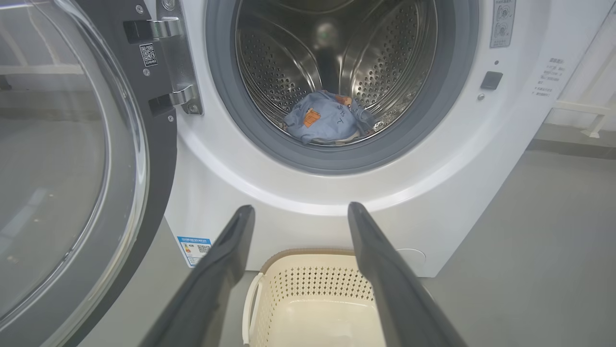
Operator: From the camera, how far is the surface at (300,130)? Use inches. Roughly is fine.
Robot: Roughly 16 in from the viewpoint.
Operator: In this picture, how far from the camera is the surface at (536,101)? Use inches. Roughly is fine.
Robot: Around 11 in.
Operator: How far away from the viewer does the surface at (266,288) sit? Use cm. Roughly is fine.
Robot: It's about 41 cm away.
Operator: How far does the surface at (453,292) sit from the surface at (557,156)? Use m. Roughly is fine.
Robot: Close to 1.08 m.
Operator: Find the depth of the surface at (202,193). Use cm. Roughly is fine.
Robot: The depth is 38 cm.
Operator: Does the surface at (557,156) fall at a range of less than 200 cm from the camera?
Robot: yes
